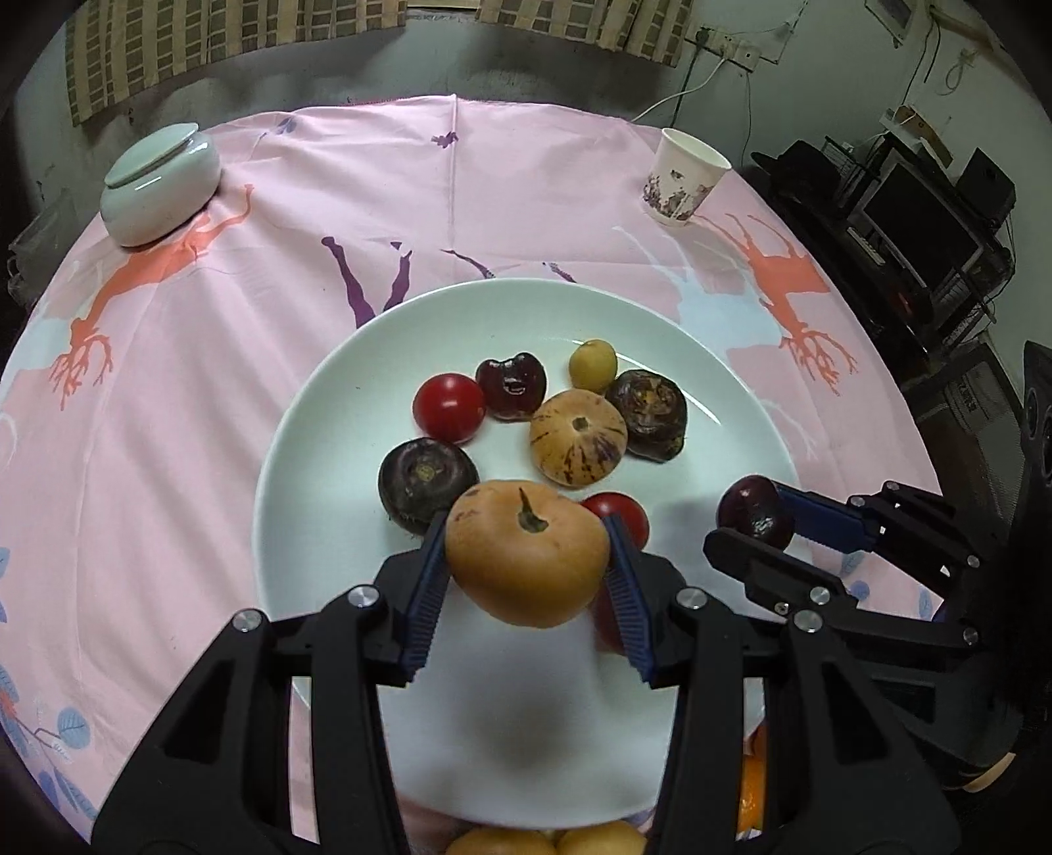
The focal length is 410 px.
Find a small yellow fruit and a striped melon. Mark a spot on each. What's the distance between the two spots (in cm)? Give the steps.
Small yellow fruit: pixel (594, 364), depth ≈ 19.8 cm
Striped melon: pixel (577, 438), depth ≈ 16.1 cm
Difference across the image ≈ 3.7 cm
Depth difference = 19.8 − 16.1 = 3.7 cm
Distance = √(difference across the image² + depth difference²) = √(3.7² + 3.7²) = 5.2 cm
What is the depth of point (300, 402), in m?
0.149
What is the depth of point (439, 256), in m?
0.246
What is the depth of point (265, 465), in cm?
13.3
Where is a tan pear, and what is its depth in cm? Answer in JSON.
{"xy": [526, 563], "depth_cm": 9.3}
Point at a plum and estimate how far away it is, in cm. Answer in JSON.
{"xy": [757, 513], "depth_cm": 12.7}
